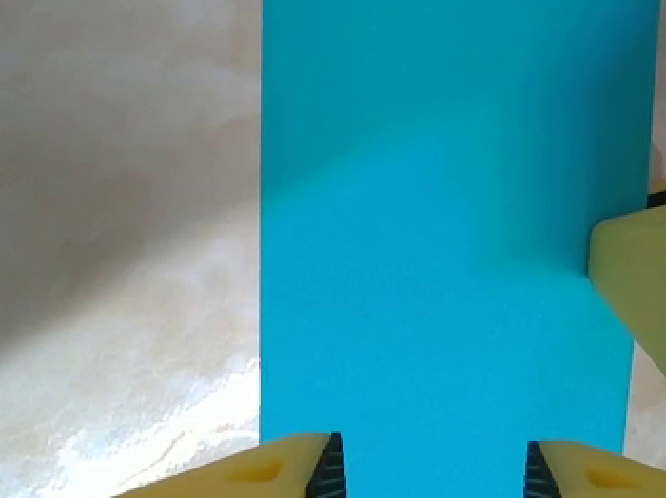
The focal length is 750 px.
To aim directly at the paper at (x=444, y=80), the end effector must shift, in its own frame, up.
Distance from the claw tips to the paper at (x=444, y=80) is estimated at 8 cm.
